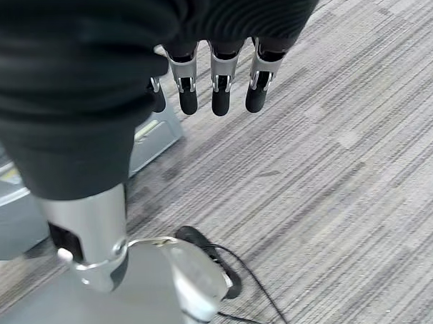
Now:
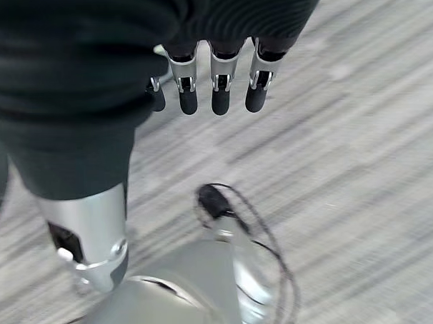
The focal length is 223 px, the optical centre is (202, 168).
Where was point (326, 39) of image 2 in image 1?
[328, 107]
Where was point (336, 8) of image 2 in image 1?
[329, 74]
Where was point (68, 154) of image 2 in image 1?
on the gripper
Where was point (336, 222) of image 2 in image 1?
out of view
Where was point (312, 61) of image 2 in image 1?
[319, 131]
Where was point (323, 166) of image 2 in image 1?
[368, 260]
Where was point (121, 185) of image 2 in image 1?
on the gripper
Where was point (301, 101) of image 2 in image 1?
[320, 179]
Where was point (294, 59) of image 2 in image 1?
[298, 131]
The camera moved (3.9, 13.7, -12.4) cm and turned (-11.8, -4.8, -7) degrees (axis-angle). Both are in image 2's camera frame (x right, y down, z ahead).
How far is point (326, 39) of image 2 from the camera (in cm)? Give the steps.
Match in image 1: (328, 107)
Lens distortion: small
With the camera's turn undone = (328, 107) rotated by (11.8, 4.8, 7) degrees = (376, 69)
Disparity in x = 376 - 326 = 50 px
Pixels from centre = 376 - 202 = 174 px
Depth = (focal length × move right - pixels from centre × move ahead) / disparity = (223 × 3.9 - 174 × (-12.4)) / 50 = (869.7 - (-2157.6)) / 50 = 3027.3 / 50 = 60.5 cm
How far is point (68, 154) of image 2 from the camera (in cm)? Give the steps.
Match in image 1: it moves with the camera, so can't triangulate
Depth by eye ≈ 5.3 cm
